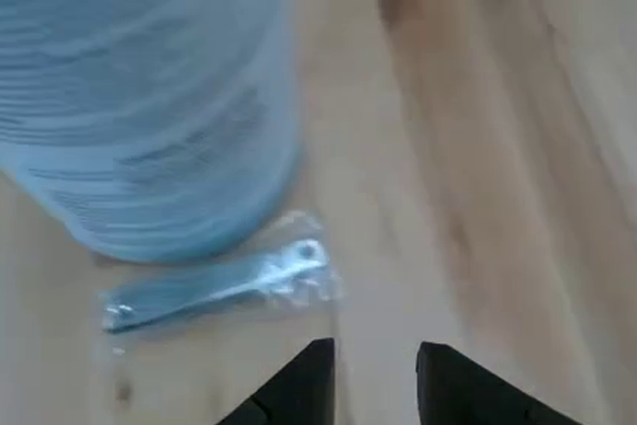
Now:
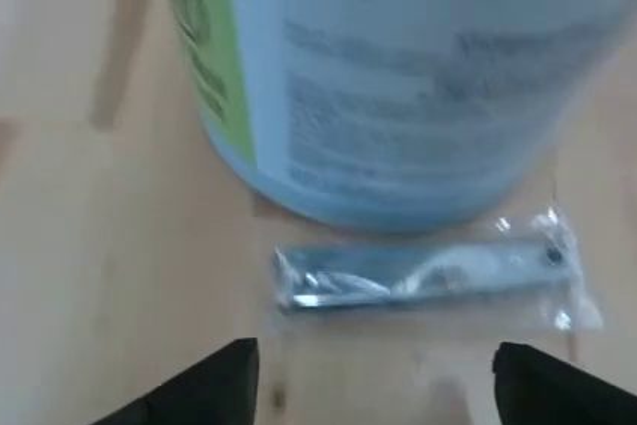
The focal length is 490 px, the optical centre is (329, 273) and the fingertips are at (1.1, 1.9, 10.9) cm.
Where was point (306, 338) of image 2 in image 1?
[137, 348]
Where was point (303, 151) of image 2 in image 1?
[89, 227]
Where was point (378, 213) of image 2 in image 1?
[183, 247]
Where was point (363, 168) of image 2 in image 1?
[141, 227]
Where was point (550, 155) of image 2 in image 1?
[303, 167]
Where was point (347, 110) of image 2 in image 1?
[93, 202]
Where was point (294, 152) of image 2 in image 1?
[86, 229]
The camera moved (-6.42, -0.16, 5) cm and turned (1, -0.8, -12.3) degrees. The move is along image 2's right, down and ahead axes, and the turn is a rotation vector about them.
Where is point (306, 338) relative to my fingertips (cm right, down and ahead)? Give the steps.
In image 1: (137, 348)
Lens distortion: small
Without the rotation = (137, 348) rotated by (-1, 0.8, 12.3) degrees = (132, 314)
Disparity in x = 132 - 306 = -174 px
Pixels from centre = 132 - 329 = -197 px
Depth = (focal length * move right - pixels from centre * move ahead) / disparity = (490 * (-6.42) - (-197) * 5) / (-174) = (-3145.8 - (-985)) / (-174) = -2160.8 / (-174) = 12.4 cm
Right of the camera = (x - centre x) * depth / focal length = (306 - 329) * 12.4 / 490 = -0.6 cm
Down from the camera = (y - centre y) * depth / focal length = (338 - 273) * 12.4 / 490 = 1.6 cm
From the fingertips = (right, down, depth) - fingertips = (-0.6, 1.6, 12.4) - (1.1, 1.9, 10.9) = (-1.7, -0.3, 1.5) cm
If I closed now, would that point be between the fingertips? maybe
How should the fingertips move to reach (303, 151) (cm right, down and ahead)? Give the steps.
In image 1: (89, 227)
Lens distortion: small
Without the rotation = (89, 227) rotated by (-1, 0.8, 12.3) degrees = (112, 187)
Disparity in x = 112 - 303 = -191 px
Pixels from centre = 112 - 329 = -217 px
Depth = (focal length * move right - pixels from centre * move ahead) / disparity = (490 * (-6.42) - (-217) * 5) / (-191) = (-3145.8 - (-1085)) / (-191) = -2060.8 / (-191) = 10.8 cm
Right of the camera = (x - centre x) * depth / focal length = (303 - 329) * 10.8 / 490 = -0.6 cm
Down from the camera = (y - centre y) * depth / focal length = (151 - 273) * 10.8 / 490 = -2.7 cm
From the fingertips = (right, down, depth) - fingertips = (-0.6, -2.7, 10.8) - (1.1, 1.9, 10.9) = (-1.7, -4.6, -0.1) cm
If I closed now, would that point be between the fingertips? no
